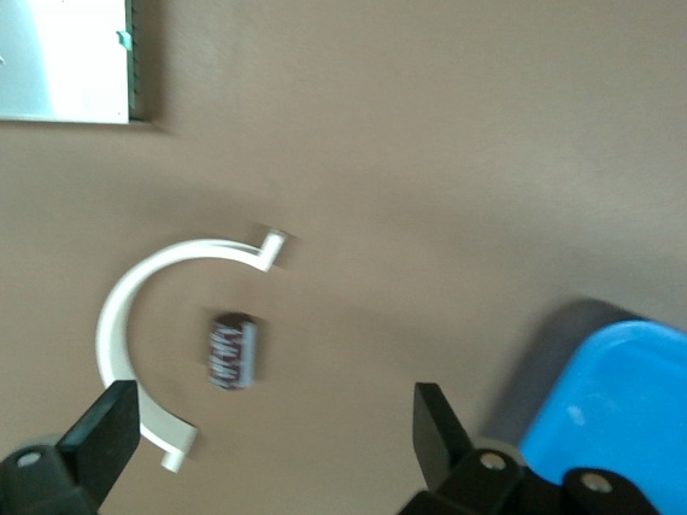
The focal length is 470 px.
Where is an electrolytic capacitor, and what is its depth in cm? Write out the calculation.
Pixel: (233, 350)
Edges: (233, 314), (233, 390)
Span in pixels = 390 - 314 = 76 px
True span: about 5.2 cm
Distance from the camera = focal length * true span / span in pixels = 470 * 5.2 / 76 = 32.2 cm
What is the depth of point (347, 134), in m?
0.309
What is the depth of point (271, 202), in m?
0.322
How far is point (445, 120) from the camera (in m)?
0.303
